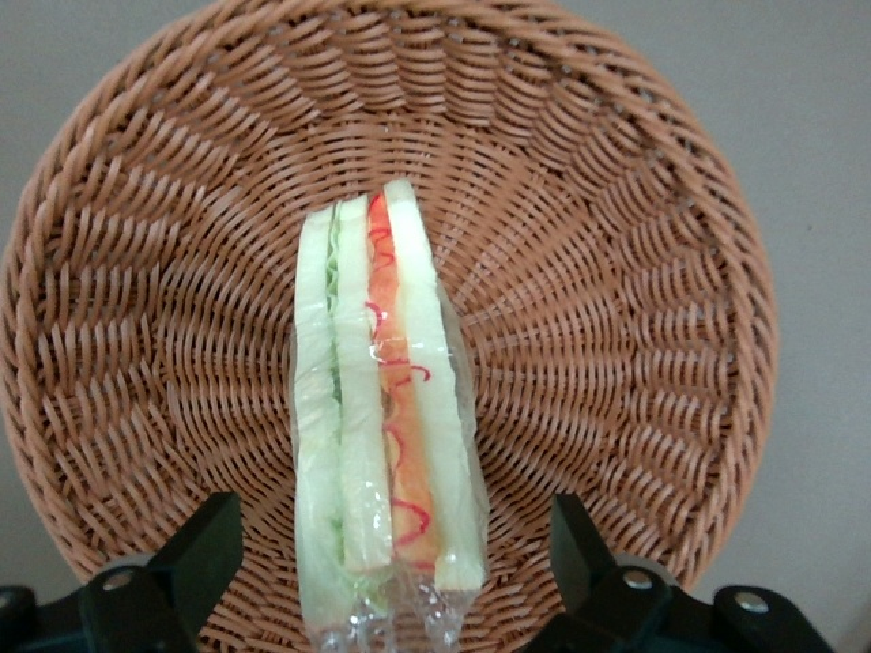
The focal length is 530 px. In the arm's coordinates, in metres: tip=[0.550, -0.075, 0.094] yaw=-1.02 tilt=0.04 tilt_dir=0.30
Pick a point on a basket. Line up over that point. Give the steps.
Basket: pixel (603, 268)
Where the gripper would land: (400, 502)
Error right in the picture ≈ 0.086 m
Error up in the picture ≈ 0.070 m
Picture right, in the arm's axes = (cos(yaw), sin(yaw)) = (cos(-1.02), sin(-1.02)) = (0.523, -0.852)
Picture up, in the arm's axes = (-sin(yaw), cos(yaw)) = (0.852, 0.523)
Move = error right * picture right + error up * picture up = 0.086 * (0.523, -0.852) + 0.070 * (0.852, 0.523) = (0.105, -0.037) m
Goal = tip + move = (0.550, -0.075) + (0.105, -0.037) = (0.655, -0.112) m
Length of the move = sqrt(0.105^2 + (-0.037)^2) = 0.111 m
Lined up before moving (within 0.02 m)? 0.111 >= 0.02, so no
